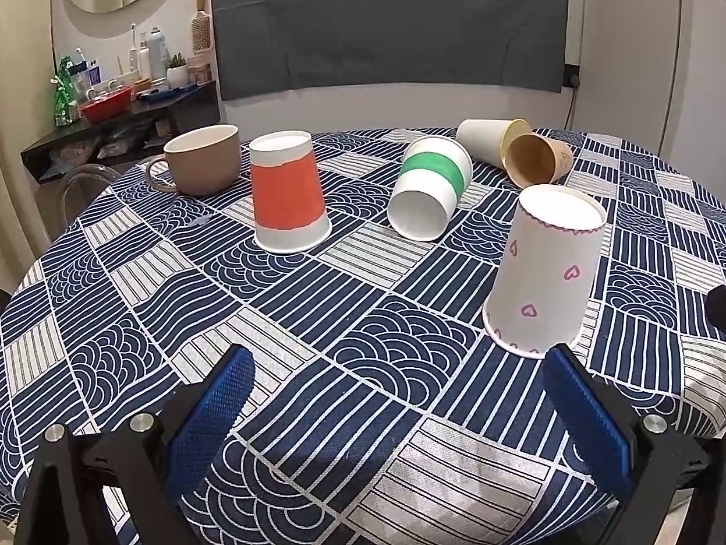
(1) If air were blown at the brown cup @ <537, 155> from the outside inward toward the photo's middle, which way would the brown cup @ <537, 155> be pushed, left or right?
Solution: left
(2) With the camera looking straight north, which compass direction, east or west, leads from the tan mug @ <202, 158> toward the cream cup @ <482, 138>?
Solution: east
(3) To switch this shot from landscape to portrait, suppose you rotate it a quarter turn to the left, counterclockwise. Would the cream cup @ <482, 138> then sit below or above the tan mug @ <202, 158>?
Solution: above
(4) As a diptych made by cutting this image in two, which panel shows the part of the white fridge @ <665, 71>, right or left?
Solution: right
(5) When the white fridge @ <665, 71> is dragged toward the photo's centre, which side of it leads, left or right?
Solution: left
(6) To move the brown cup @ <537, 155> toward the middle of the image, do I slide it left or right?
Solution: left
